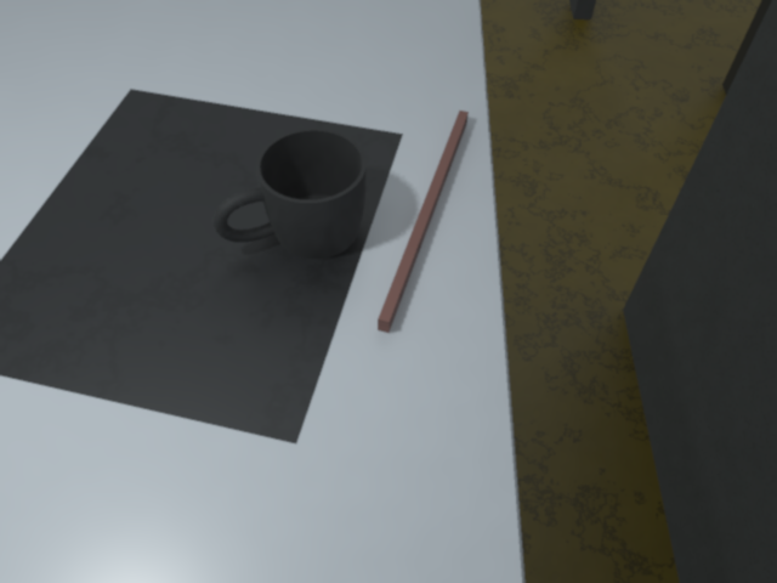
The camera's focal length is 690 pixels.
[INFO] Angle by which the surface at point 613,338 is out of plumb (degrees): 90
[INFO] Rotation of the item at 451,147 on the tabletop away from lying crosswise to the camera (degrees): 73
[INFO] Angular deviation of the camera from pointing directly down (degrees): 37
